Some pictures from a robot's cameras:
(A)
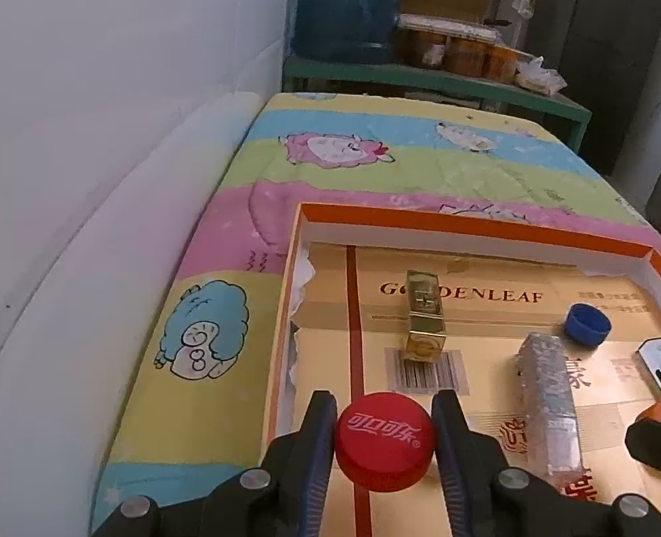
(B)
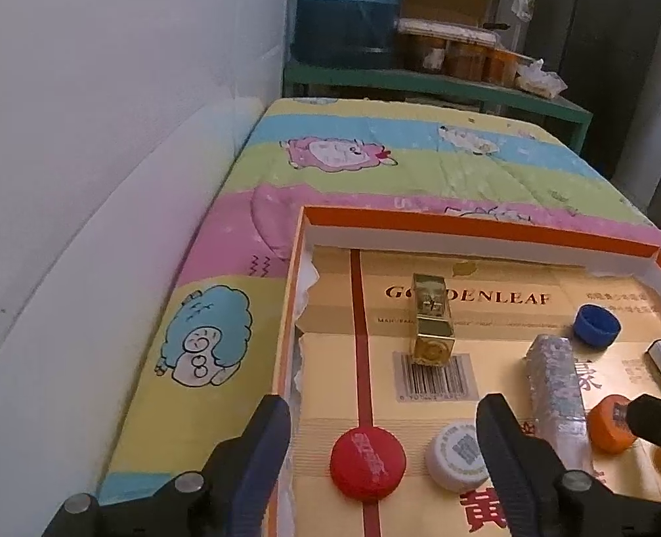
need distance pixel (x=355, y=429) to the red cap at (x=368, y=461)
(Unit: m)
0.015
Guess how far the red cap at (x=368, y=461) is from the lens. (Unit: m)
0.139
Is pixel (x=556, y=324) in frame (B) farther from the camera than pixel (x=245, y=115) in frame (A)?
no
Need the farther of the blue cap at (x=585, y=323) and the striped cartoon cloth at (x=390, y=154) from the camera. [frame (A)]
striped cartoon cloth
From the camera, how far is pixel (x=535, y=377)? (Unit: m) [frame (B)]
0.174
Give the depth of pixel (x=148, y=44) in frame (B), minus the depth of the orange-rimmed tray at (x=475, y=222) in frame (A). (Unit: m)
-0.078
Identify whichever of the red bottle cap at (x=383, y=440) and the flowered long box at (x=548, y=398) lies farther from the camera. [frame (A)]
flowered long box
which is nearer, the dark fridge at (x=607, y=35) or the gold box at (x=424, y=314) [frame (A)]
gold box
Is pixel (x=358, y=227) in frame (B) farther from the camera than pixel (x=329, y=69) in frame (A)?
no
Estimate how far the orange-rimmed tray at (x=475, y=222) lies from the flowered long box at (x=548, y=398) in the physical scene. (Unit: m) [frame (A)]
0.141
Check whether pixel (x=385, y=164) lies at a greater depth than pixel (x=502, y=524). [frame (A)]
yes
